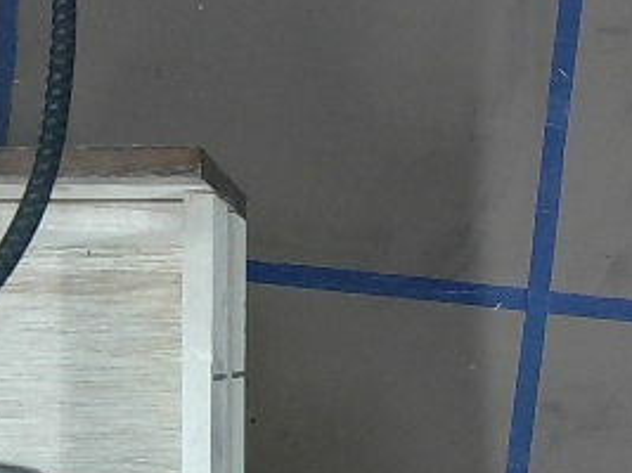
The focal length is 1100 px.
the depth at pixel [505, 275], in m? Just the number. 0.483
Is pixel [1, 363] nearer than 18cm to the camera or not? no
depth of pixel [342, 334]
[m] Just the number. 0.490
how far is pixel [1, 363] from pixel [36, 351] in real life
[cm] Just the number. 1.3
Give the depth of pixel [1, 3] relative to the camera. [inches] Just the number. 20.0
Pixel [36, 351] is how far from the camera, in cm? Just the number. 38.8
